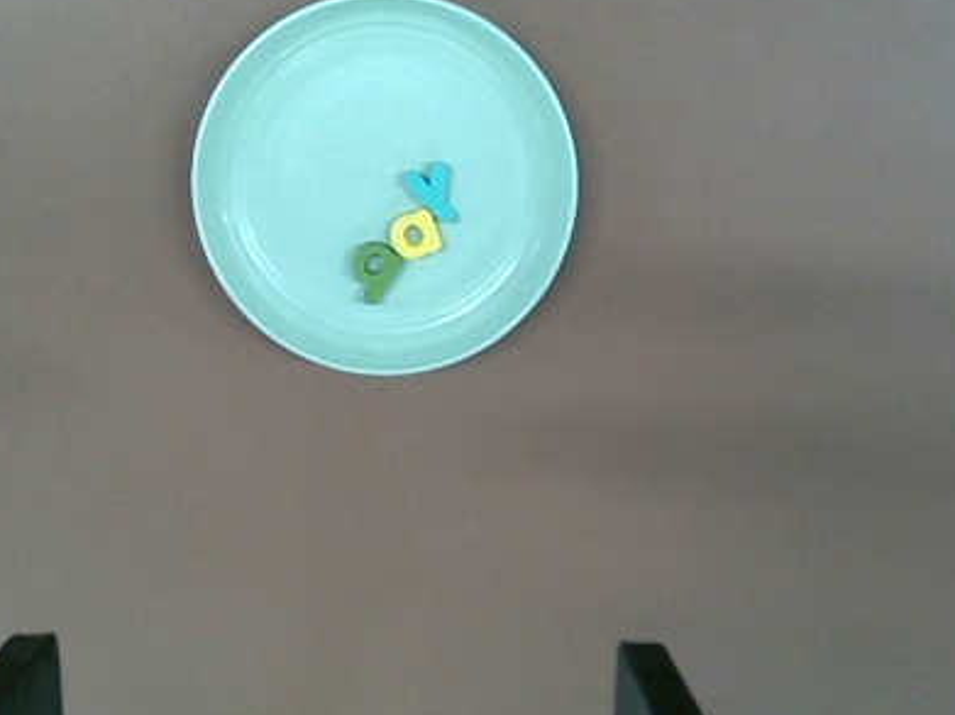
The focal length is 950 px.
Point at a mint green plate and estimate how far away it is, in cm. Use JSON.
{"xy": [367, 89], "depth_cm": 49.3}
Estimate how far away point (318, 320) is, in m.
0.52
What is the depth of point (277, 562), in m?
0.58
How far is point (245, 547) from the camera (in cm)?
57.5
